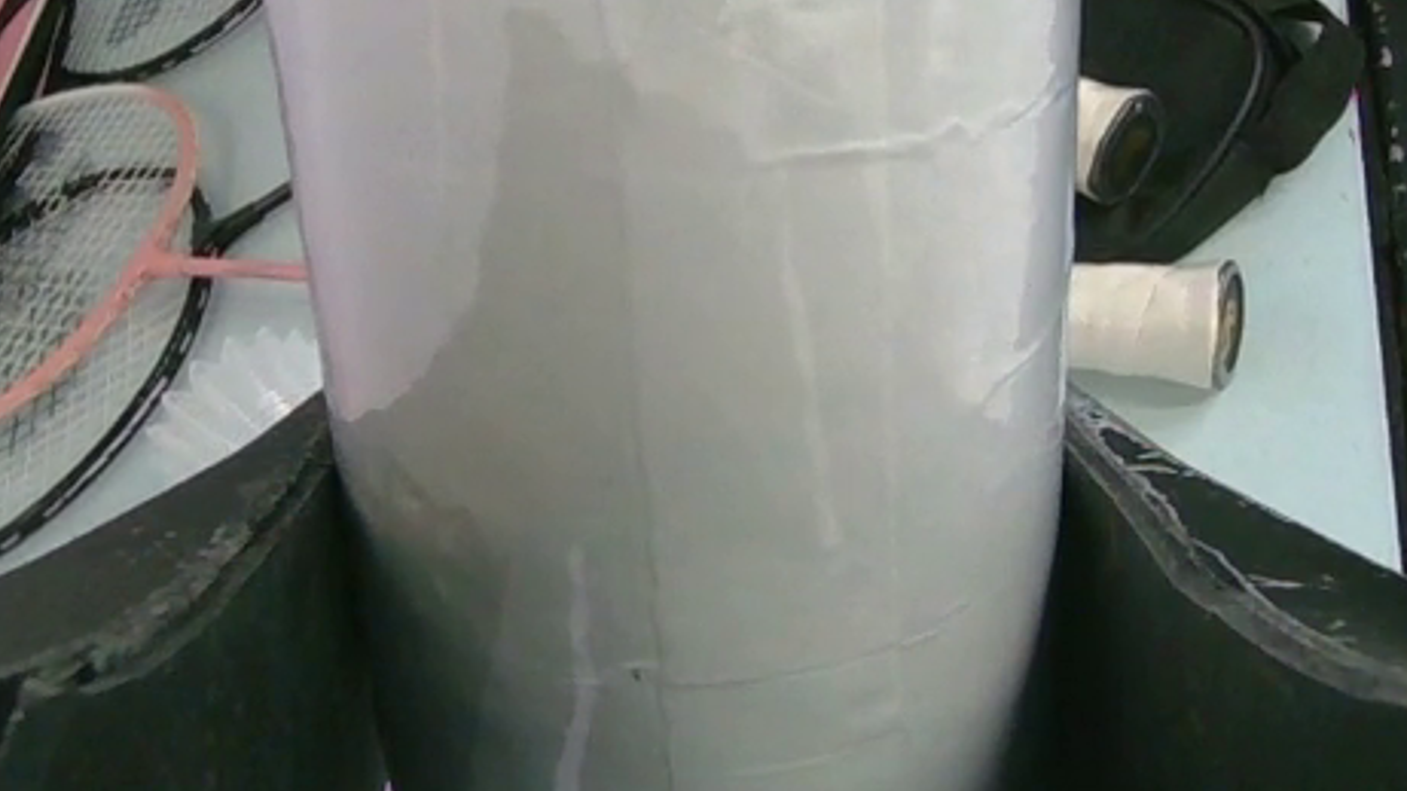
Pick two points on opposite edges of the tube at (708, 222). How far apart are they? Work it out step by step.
Physical span ≈ 5.4 cm
Edges: (303, 222), (1066, 222)
Span in pixels = 1066 - 303 = 763 px
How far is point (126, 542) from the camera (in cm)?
9.1
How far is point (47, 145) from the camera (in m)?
0.64
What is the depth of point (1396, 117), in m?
0.34
